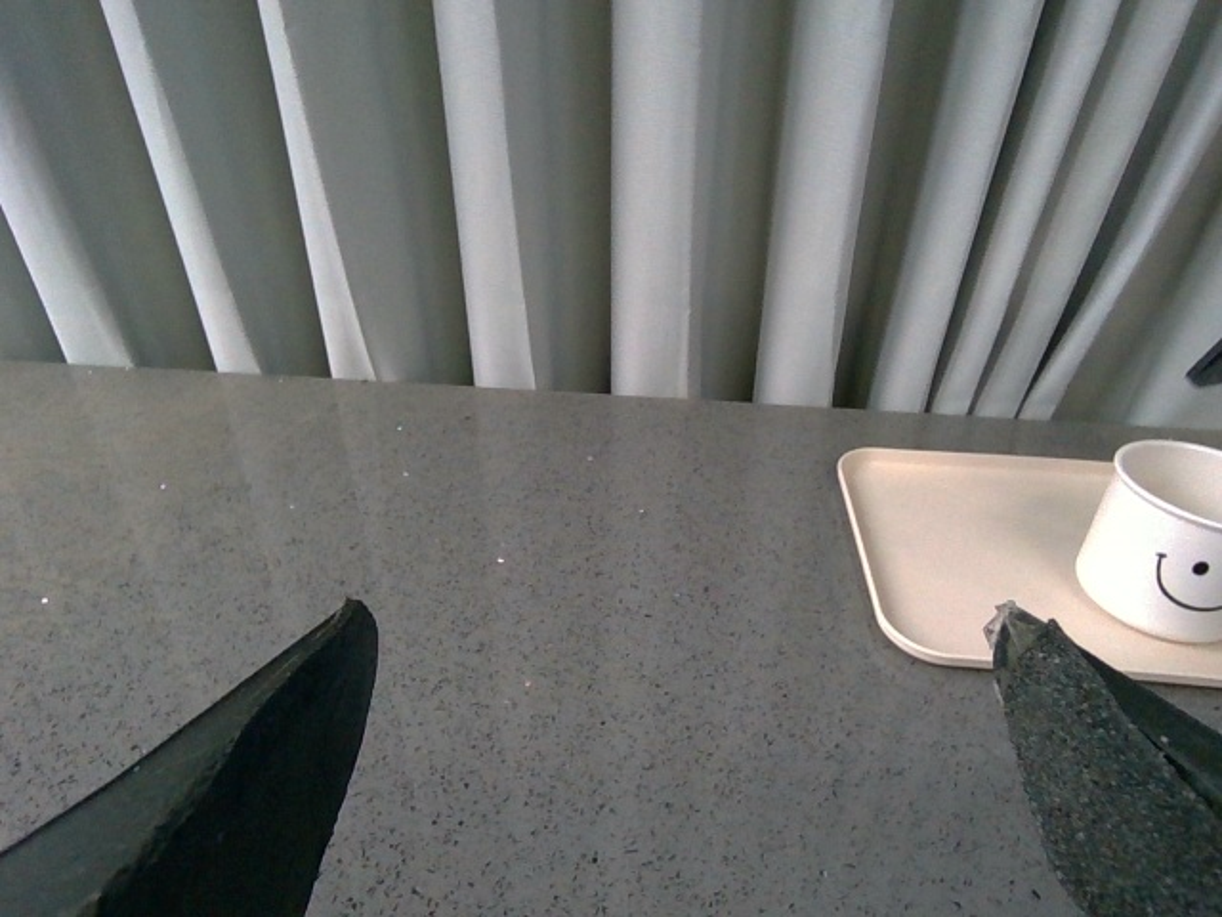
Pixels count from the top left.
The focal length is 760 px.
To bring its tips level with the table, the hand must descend 23.9 centimetres.
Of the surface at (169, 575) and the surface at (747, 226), the surface at (747, 226) is higher.
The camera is 31.0 centimetres above the table.
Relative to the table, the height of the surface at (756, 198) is 17.6 centimetres.
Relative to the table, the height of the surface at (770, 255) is 13.2 centimetres.
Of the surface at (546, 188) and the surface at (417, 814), the surface at (546, 188) is higher.
